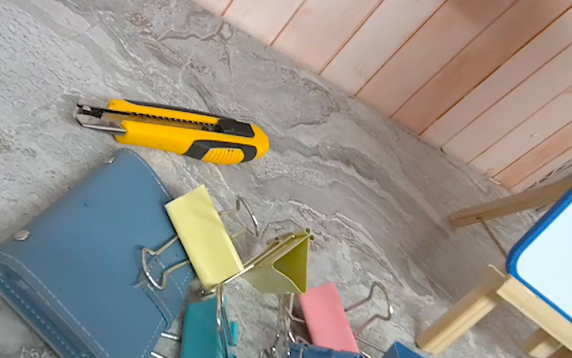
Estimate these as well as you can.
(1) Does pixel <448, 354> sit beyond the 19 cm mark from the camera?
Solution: yep
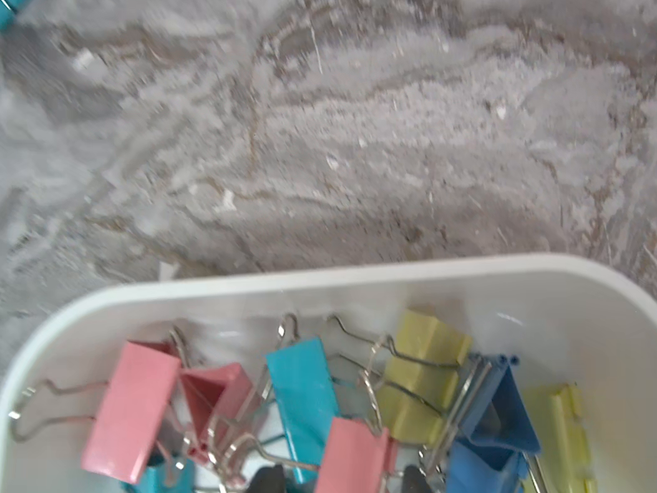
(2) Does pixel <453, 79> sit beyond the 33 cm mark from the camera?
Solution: nope
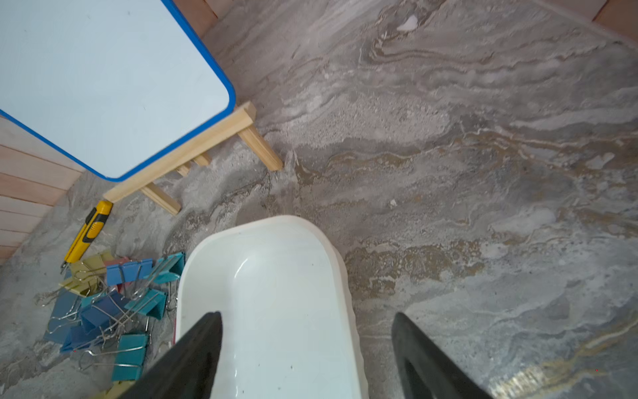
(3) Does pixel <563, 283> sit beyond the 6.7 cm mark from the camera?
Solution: yep
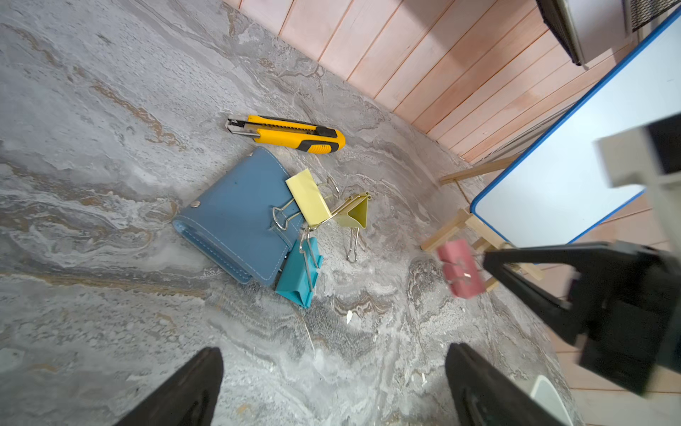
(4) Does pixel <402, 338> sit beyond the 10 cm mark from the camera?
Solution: yep
